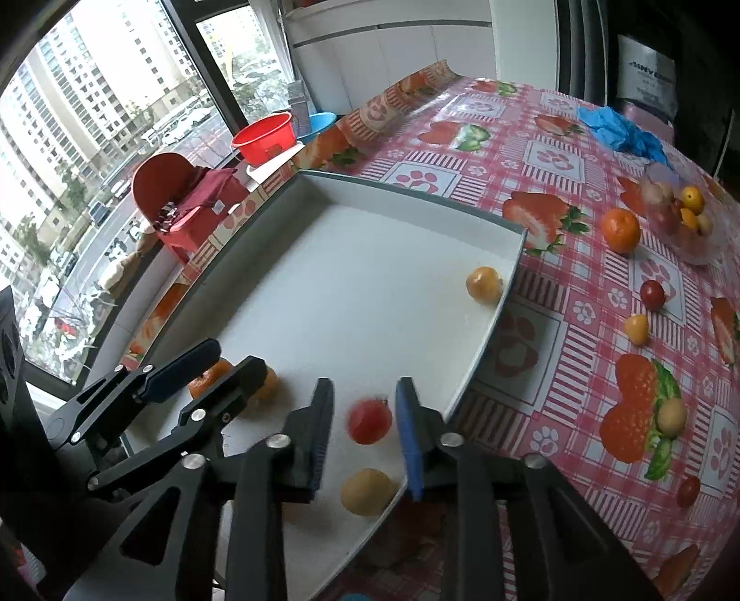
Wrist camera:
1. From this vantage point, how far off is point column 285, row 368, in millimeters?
About 189 millimeters
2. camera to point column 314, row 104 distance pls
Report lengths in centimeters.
About 148.2 centimeters
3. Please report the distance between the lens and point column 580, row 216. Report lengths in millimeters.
About 195 millimeters
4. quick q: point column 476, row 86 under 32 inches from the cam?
Yes
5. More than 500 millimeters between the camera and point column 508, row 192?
No
